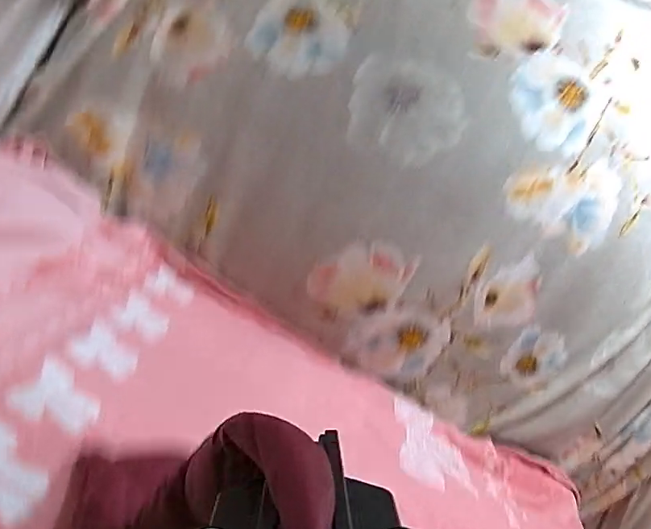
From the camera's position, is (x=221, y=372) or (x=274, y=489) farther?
(x=221, y=372)

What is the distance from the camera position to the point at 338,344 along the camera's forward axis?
3.341ft

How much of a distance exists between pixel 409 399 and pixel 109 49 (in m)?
0.971

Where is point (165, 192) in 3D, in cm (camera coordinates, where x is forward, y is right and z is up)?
(89.7, -30.0, 14.0)

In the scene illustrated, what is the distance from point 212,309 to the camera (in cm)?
91.1

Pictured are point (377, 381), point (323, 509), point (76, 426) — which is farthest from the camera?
point (377, 381)

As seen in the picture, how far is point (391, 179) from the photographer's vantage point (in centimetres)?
87.0

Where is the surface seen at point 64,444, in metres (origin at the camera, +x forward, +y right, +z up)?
(0.408, -0.253, -0.170)

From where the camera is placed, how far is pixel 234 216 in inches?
35.65

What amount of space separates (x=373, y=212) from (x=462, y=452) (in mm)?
587

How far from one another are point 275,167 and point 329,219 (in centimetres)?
13.5

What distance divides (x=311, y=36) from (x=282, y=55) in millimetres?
60

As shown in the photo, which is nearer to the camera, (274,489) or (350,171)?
(274,489)

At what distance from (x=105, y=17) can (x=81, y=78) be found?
126 mm

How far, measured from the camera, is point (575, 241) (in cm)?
96.4

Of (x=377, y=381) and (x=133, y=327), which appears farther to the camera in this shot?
(x=377, y=381)

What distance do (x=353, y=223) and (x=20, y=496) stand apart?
0.704m

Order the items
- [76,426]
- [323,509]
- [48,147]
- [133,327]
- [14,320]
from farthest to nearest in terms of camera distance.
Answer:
[48,147]
[133,327]
[14,320]
[76,426]
[323,509]

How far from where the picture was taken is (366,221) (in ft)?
2.935

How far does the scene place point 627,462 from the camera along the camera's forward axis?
1.029 m

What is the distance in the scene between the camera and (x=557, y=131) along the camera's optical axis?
0.872 meters

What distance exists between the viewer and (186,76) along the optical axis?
812 millimetres

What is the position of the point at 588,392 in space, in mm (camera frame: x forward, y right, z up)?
(1067, 653, -300)
